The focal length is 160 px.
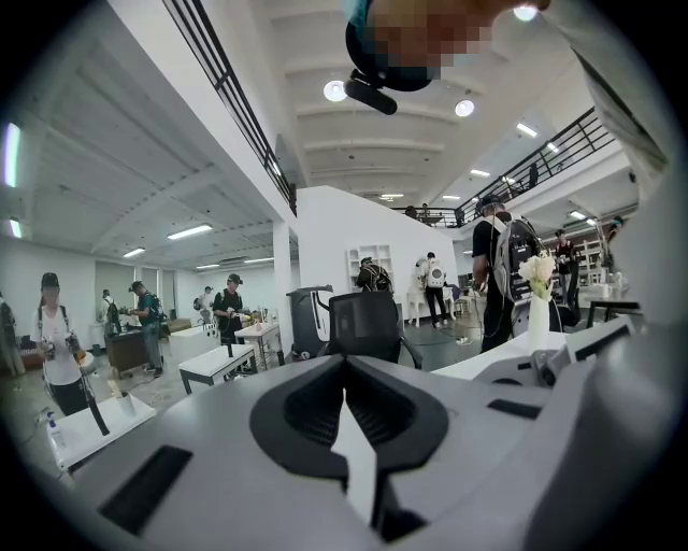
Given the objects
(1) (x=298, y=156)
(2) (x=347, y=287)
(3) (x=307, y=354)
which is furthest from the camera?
(1) (x=298, y=156)

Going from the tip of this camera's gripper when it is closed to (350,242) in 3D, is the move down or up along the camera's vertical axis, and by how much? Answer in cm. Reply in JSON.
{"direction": "up", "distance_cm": 85.7}

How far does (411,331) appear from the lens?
11.745ft

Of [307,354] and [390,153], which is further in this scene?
[390,153]

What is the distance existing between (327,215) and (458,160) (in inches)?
251.91

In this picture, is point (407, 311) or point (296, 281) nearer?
point (407, 311)

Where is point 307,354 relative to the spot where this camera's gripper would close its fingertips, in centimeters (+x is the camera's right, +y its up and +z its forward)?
(-58.8, -123.1, 234.7)

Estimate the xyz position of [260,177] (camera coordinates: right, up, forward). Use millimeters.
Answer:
(-1181, 1406, 1960)

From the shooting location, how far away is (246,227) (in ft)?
11.414

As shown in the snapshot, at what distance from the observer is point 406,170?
6702mm

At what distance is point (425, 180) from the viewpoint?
24.008 ft

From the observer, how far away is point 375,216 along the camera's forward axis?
395.4 centimetres

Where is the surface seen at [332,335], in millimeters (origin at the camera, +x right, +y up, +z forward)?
(-81, -437, 1146)

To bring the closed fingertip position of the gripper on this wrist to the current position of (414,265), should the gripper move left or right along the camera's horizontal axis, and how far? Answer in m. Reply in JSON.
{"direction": "right", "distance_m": 1.783}

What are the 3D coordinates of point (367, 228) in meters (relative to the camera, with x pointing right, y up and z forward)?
(0.581, 1.169, 3.924)

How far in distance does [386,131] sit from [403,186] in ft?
12.221

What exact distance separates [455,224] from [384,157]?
4183 mm

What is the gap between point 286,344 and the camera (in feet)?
9.376

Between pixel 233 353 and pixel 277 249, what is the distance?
2085 millimetres

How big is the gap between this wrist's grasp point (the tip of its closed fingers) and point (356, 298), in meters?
1.162

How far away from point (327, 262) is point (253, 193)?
7.475 ft

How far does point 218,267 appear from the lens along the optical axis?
17.913 feet

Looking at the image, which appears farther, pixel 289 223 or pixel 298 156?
pixel 298 156

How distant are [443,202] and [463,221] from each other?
11.175ft

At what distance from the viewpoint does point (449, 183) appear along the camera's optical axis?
6.367m

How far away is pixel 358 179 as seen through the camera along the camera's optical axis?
7.284 m

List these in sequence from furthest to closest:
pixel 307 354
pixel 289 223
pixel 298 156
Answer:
pixel 298 156 → pixel 289 223 → pixel 307 354
